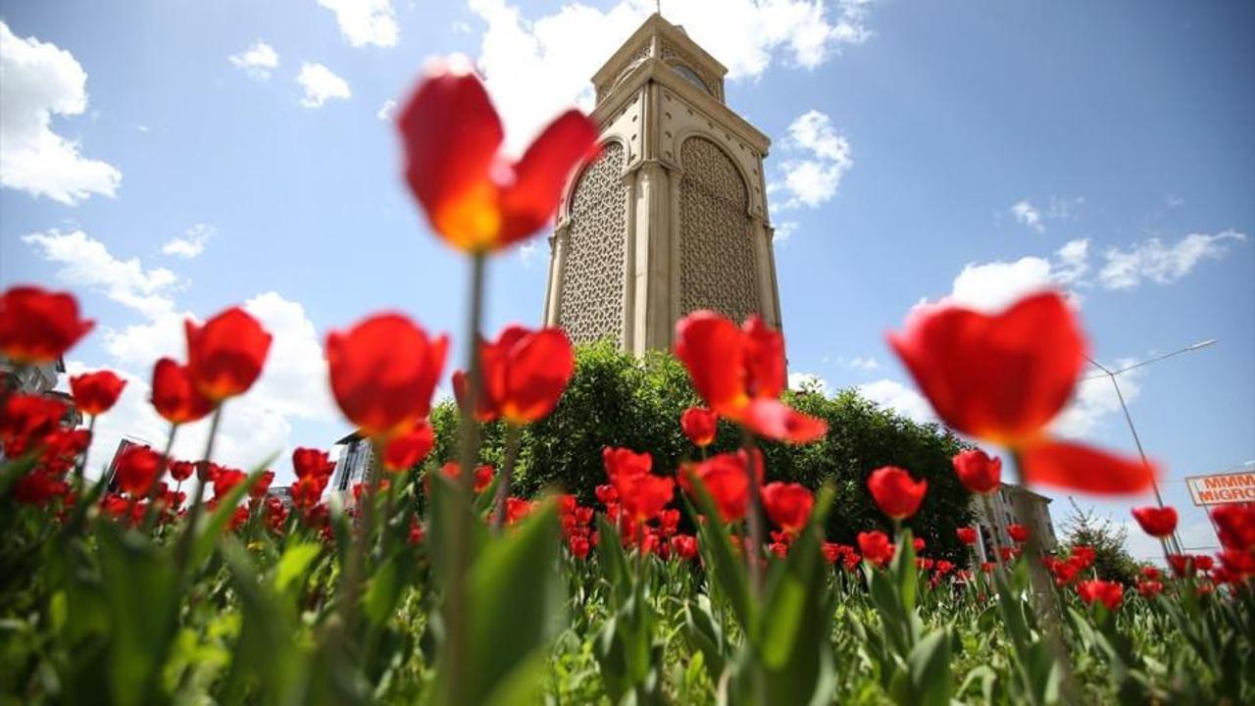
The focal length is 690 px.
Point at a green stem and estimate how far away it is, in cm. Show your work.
Position in the image: (1047, 601)
Endpoints: (1014, 457), (1072, 701)
Size in the image = √((1072 - 1014)² + (701 - 457)²) = 251 px
True size ≈ 8.8 cm
Distance from the camera = focal length × true size / size in the image = 690 × 8.8 / 251 = 24.2 cm
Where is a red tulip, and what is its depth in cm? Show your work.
Position in the image: (1013, 387)
Endpoints: (926, 309), (1141, 490)
Size in the image = √((1141 - 926)² + (490 - 309)²) = 281 px
True size ≈ 8.6 cm
Distance from the camera = focal length × true size / size in the image = 690 × 8.6 / 281 = 21.1 cm
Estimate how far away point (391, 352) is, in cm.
22.9
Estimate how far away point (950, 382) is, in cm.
21.6
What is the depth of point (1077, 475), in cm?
20.4
